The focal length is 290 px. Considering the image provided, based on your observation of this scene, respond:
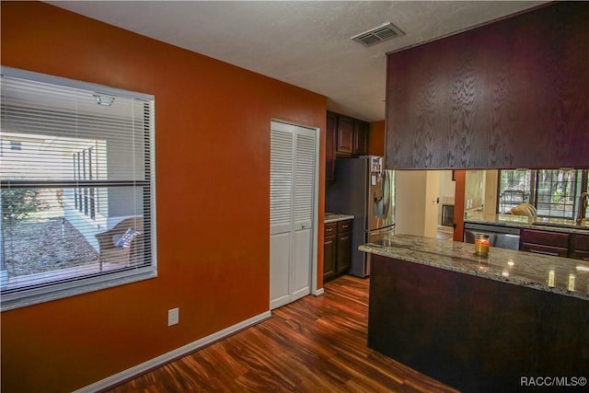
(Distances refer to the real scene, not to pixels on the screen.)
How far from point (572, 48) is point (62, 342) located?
3411 mm

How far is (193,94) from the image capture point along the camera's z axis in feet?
7.65

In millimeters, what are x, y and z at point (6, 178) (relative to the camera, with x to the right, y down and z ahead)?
(-1598, -102, 1629)

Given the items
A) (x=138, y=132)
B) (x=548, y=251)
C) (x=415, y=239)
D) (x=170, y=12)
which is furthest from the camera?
(x=548, y=251)

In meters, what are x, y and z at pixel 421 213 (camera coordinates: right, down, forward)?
(2.15, 0.30, 4.98)

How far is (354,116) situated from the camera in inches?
176

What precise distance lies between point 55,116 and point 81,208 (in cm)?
58

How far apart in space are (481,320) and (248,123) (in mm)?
2348

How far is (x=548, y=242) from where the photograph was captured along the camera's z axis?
10.7 feet

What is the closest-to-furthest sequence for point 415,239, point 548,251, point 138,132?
point 138,132 < point 415,239 < point 548,251

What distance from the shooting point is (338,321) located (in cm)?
294

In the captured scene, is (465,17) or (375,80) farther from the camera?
(375,80)

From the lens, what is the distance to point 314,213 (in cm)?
352

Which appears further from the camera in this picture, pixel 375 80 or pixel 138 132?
pixel 375 80

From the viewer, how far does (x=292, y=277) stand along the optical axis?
3.35m

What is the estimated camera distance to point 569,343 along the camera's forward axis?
5.30 ft

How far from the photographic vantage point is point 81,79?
183 centimetres

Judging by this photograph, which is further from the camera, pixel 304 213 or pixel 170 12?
pixel 304 213

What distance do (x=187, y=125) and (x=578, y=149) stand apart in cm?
252

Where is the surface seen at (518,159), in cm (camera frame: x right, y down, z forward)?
(137, -22, 179)

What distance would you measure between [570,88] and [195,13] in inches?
85.5

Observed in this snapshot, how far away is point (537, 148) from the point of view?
173 cm

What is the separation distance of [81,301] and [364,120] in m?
4.27
